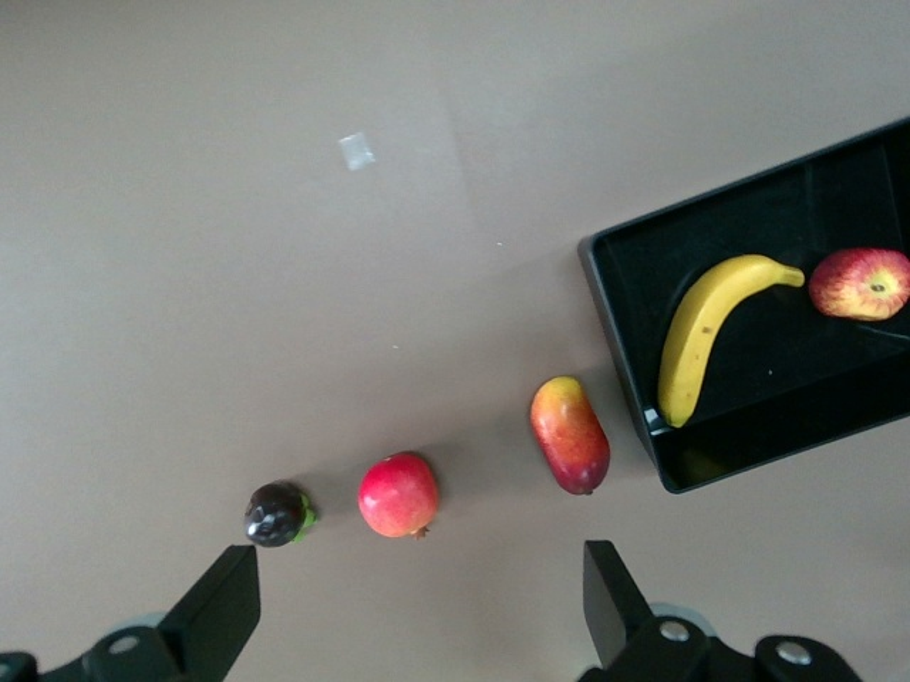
Should the robot shift its gripper right or left to make more space between the gripper and the banana? left
What lateral direction should the gripper take to approach the box at <777, 452>? right
Answer up or down. In the frame, which way is the box at <777, 452> from the banana? down
